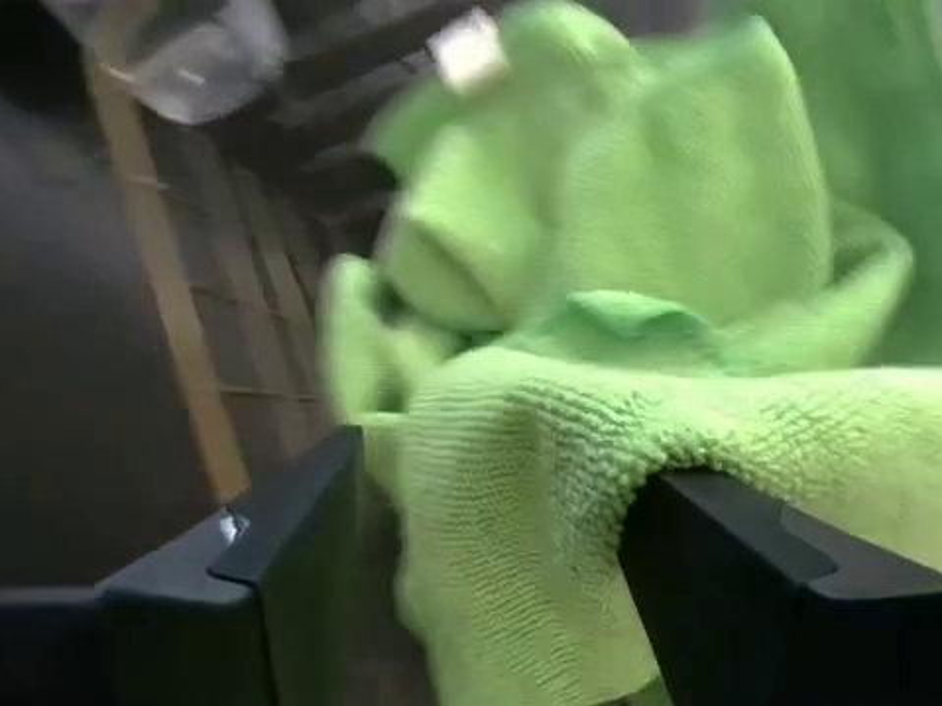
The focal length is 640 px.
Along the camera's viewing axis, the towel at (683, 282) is 18.2cm out.
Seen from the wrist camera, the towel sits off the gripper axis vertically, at 1.0cm up.
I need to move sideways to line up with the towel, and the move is 5.9cm to the right.
